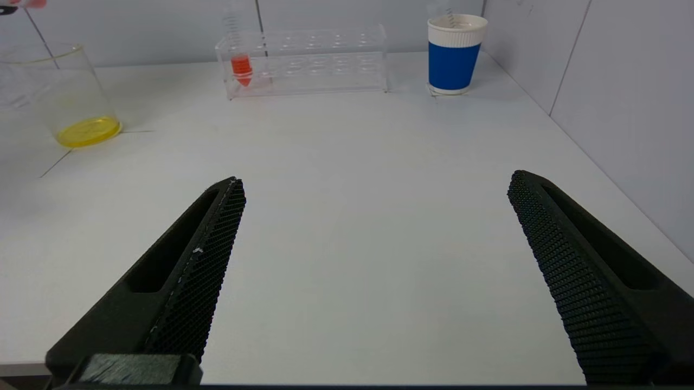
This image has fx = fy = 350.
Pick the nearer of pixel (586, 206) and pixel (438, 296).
pixel (438, 296)
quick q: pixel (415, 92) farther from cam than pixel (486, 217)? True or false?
true
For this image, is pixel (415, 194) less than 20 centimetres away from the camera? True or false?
false
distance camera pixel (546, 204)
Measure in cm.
10.1
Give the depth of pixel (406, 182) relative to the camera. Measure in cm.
35.2
